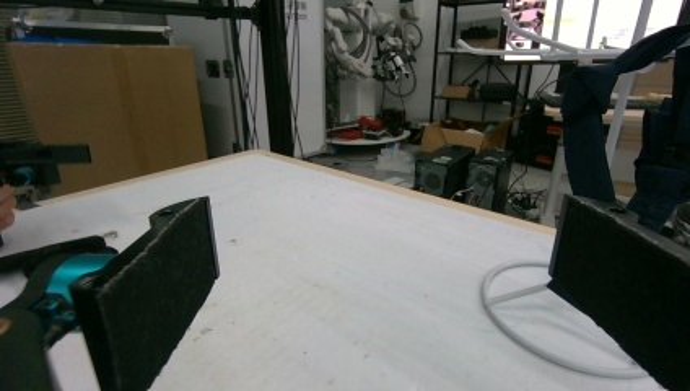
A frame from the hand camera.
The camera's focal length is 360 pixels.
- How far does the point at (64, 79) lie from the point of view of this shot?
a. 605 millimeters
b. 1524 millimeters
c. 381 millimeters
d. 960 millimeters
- b
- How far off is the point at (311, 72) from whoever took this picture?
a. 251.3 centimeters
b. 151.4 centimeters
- a
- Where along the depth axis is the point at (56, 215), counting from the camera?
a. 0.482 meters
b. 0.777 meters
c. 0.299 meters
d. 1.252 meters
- a
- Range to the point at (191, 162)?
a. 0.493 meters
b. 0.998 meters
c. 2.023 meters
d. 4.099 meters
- c
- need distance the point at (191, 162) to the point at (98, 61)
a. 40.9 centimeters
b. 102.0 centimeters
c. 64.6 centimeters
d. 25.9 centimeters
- c
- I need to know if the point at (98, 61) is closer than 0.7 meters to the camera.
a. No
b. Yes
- a
